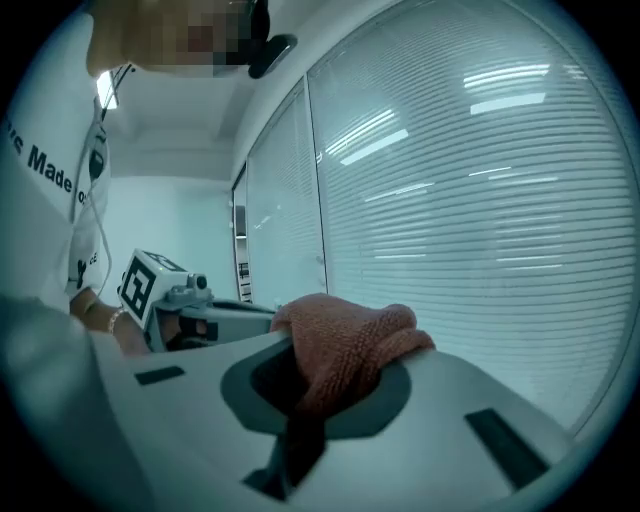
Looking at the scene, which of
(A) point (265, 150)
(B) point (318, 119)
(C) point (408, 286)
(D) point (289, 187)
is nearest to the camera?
(C) point (408, 286)

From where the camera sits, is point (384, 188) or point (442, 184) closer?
point (442, 184)

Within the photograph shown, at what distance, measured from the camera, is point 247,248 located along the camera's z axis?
1387mm

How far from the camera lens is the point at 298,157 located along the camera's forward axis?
2.365ft

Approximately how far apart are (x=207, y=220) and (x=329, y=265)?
2029mm

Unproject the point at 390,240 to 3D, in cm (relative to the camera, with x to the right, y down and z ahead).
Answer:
(21.1, -3.9, 42.8)

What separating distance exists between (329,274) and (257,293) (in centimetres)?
92.6

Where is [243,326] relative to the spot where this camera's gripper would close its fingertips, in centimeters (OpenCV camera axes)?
(-6.5, 1.6, 1.9)

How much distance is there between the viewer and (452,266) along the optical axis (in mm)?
305

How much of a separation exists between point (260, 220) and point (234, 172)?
124.8 cm

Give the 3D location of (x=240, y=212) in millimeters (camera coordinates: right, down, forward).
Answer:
(-1172, -603, 2032)

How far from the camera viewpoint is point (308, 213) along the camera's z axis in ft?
2.261

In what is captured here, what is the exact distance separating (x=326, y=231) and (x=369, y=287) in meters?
0.278

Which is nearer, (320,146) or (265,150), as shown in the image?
(320,146)

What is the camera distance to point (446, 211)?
30.5 cm

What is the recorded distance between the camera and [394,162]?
0.387m

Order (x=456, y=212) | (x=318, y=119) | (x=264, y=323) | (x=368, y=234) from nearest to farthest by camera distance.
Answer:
(x=264, y=323)
(x=456, y=212)
(x=368, y=234)
(x=318, y=119)

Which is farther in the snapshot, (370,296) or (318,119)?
(318,119)

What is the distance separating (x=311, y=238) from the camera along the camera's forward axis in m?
0.685

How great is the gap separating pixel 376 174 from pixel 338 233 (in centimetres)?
25.0

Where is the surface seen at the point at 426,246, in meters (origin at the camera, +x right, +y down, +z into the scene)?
(0.282, -0.018, 0.353)

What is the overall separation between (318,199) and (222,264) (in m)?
1.868

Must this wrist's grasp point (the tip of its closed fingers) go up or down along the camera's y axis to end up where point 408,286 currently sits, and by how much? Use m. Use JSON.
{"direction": "down", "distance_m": 0.043}

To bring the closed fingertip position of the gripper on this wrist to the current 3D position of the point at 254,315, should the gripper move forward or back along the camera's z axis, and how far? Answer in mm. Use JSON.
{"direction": "forward", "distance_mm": 29}

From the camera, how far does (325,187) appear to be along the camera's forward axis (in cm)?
60.0

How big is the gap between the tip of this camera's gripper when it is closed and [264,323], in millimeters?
56

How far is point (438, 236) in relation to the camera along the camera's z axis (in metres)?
0.327
